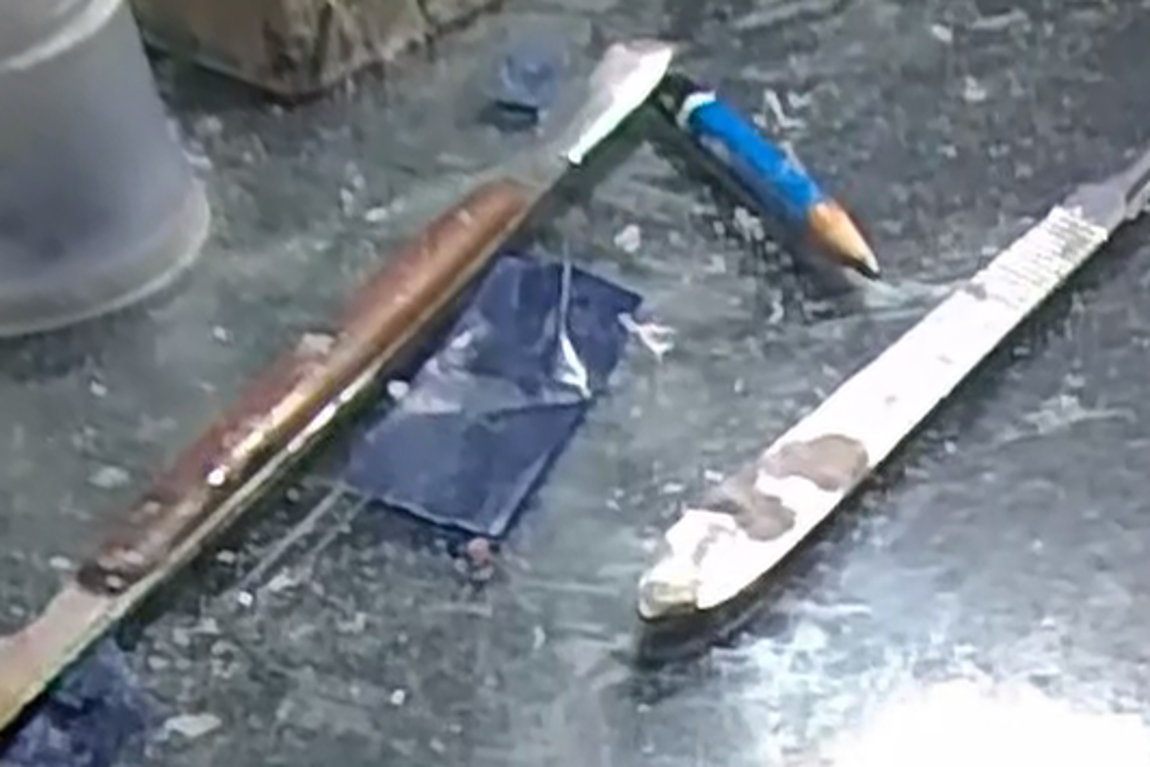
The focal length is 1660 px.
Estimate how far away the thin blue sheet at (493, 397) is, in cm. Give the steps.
Edge pixels: (583, 267), (413, 517)
Actual span ≈ 3.8 cm
Apparent span = sqrt((583 - 413)^2 + (517 - 267)^2) = 302 px
Depth = focal length * actual span / apparent span = 1660 * 3.8 / 302 = 20.9 cm
